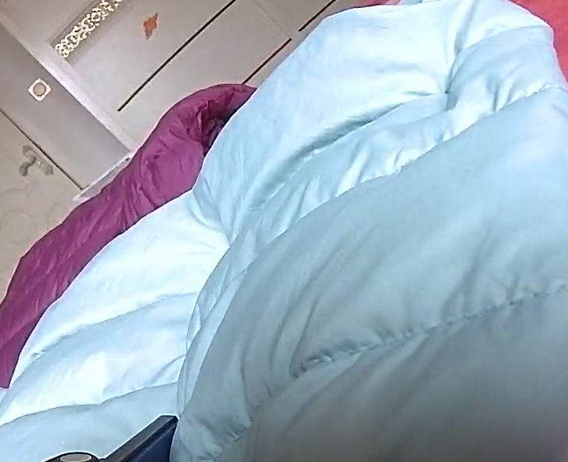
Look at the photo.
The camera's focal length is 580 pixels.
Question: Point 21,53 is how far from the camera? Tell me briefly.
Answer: Somewhere near 8.5 feet.

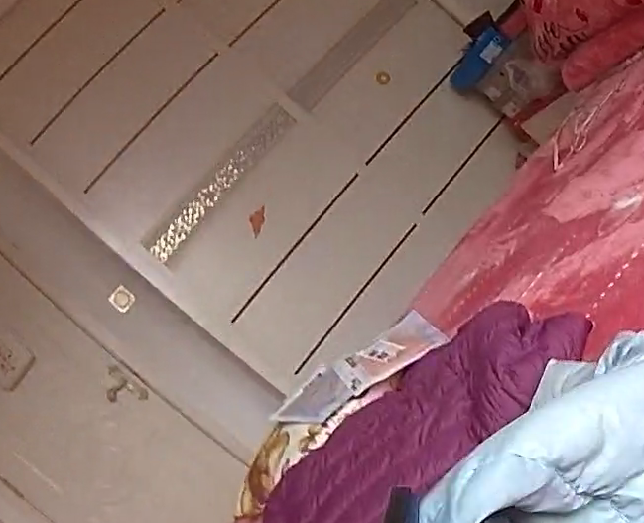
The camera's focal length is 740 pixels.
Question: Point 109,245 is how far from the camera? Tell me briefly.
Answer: Somewhere near 8.5 feet.

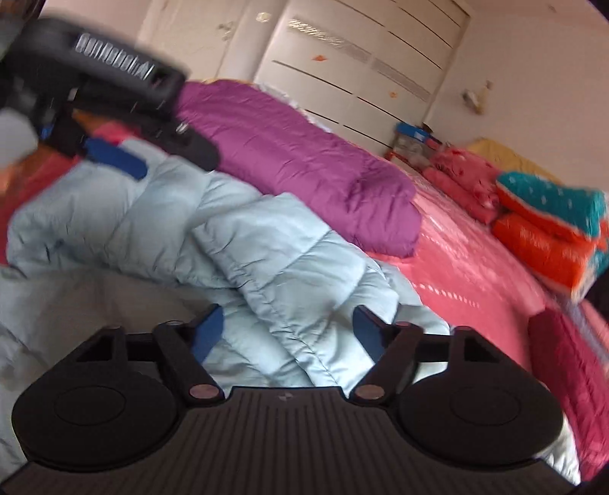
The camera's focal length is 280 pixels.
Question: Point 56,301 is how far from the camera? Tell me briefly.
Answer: Somewhere near 0.4 feet.

